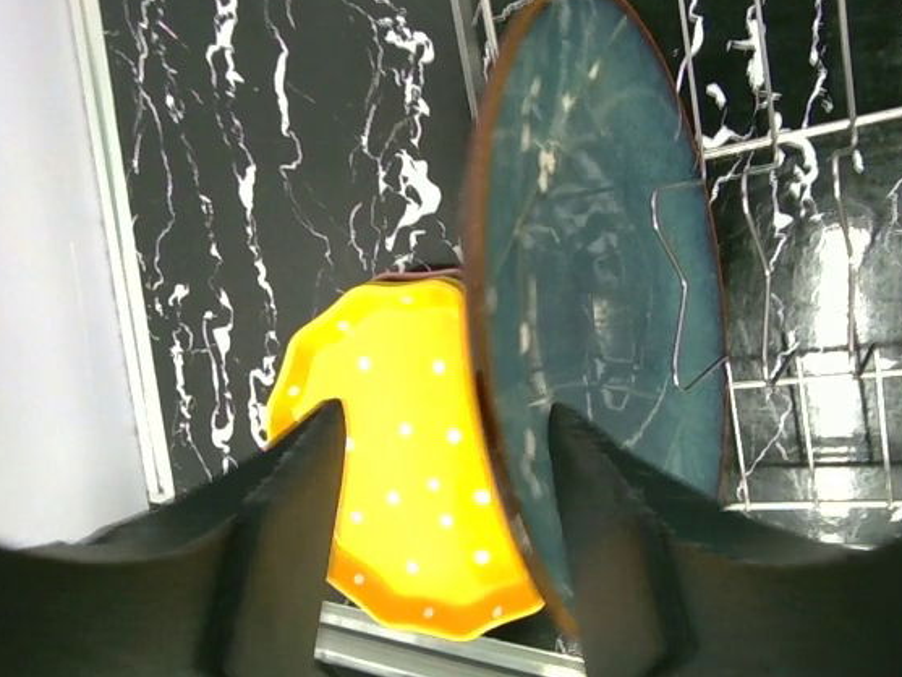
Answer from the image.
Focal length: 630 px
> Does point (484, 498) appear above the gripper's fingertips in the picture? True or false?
False.
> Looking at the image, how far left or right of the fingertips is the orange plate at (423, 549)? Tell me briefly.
That's 2 centimetres left.
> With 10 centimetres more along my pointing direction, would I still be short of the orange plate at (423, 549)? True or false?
false
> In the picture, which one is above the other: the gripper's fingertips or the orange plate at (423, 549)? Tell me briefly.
The gripper's fingertips appear above the orange plate at (423, 549) in the picture.
